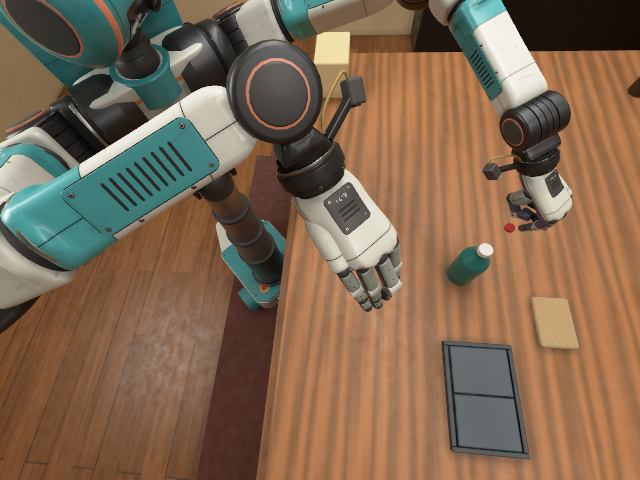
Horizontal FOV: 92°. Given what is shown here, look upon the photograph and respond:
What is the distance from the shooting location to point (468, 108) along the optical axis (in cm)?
120.3

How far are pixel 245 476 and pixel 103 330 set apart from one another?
110.7 centimetres

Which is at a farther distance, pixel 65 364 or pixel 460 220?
pixel 65 364

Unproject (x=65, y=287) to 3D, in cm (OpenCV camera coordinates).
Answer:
(-154.4, 28.8, 186.7)

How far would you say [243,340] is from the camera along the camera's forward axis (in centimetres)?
166.9

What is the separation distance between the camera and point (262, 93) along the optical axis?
21.5 centimetres

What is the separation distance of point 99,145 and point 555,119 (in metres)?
0.74

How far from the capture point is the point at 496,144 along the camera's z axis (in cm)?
112.7

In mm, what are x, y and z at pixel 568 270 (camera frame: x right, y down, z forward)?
(749, 92, 927)

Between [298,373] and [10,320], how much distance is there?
695 mm

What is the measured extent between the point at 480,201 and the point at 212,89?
102.7 cm

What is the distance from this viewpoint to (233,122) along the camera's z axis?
0.23 meters

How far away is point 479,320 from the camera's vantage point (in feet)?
2.90

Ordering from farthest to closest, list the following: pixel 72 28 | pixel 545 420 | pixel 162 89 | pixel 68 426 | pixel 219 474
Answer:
pixel 68 426
pixel 219 474
pixel 545 420
pixel 162 89
pixel 72 28

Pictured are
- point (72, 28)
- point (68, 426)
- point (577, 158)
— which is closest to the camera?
point (72, 28)

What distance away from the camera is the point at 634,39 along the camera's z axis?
2.20 meters

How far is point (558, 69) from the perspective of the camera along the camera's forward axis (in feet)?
4.12

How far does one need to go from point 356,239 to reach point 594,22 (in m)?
3.00

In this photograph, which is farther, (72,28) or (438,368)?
(438,368)

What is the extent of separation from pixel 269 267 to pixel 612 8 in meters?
2.80

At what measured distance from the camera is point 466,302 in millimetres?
907

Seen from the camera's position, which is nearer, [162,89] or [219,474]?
[162,89]

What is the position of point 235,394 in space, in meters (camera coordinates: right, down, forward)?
(-0.430, 0.786, 1.565)
